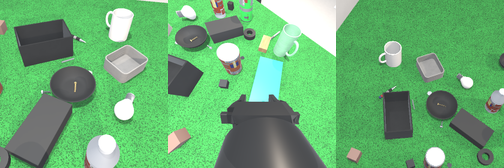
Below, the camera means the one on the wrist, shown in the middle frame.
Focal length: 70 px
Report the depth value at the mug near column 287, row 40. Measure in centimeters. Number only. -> 28
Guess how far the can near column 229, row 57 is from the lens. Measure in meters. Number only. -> 0.22
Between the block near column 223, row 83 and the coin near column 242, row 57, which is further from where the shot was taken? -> coin
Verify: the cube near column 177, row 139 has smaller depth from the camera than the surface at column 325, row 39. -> Yes
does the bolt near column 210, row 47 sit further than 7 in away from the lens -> Yes
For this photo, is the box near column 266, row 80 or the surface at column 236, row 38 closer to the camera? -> box near column 266, row 80
